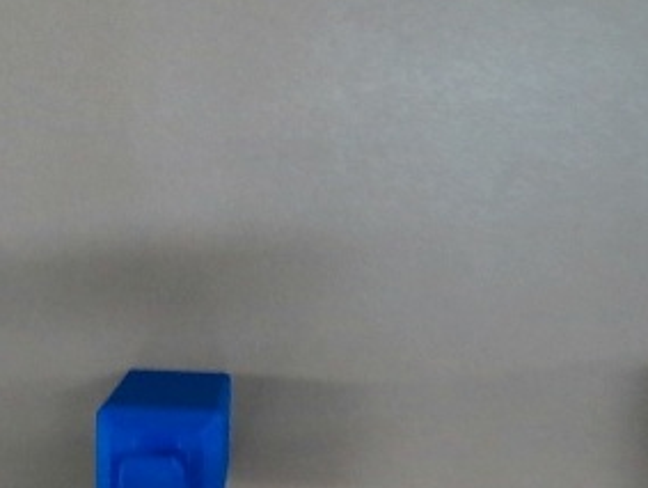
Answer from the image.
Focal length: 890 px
Depth of the surface at (438, 372) from the viewer in cm? Just the number.
Answer: 37.6
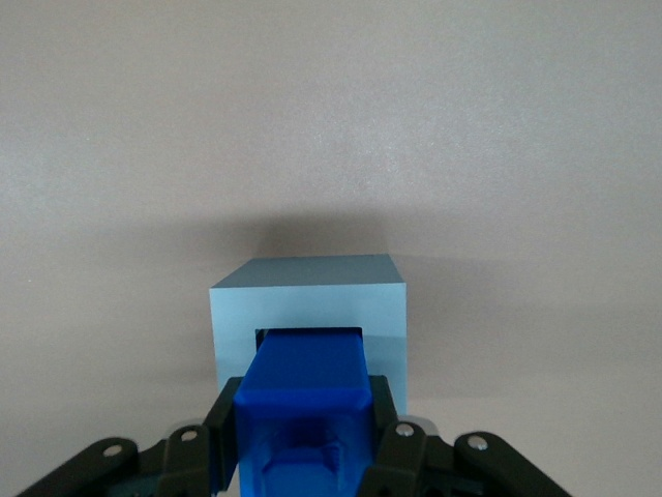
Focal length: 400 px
Depth of the surface at (355, 94) from the viewer in cm? Just the number.
Answer: 23.9
